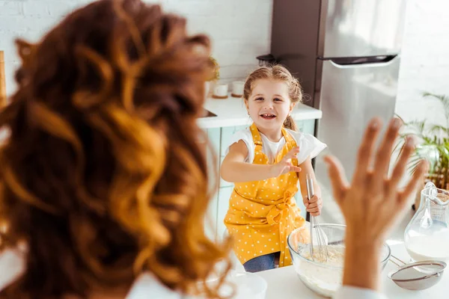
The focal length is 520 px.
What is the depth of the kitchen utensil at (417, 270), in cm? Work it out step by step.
Opposite edges: (390, 259), (446, 266)
Physical size ≈ 14.2 cm
Apparent size = √((446 − 390)² + (266 − 259)²) = 56 px
Depth = focal length × physical size / apparent size = 520 × 14.2 / 56 = 131.9 cm
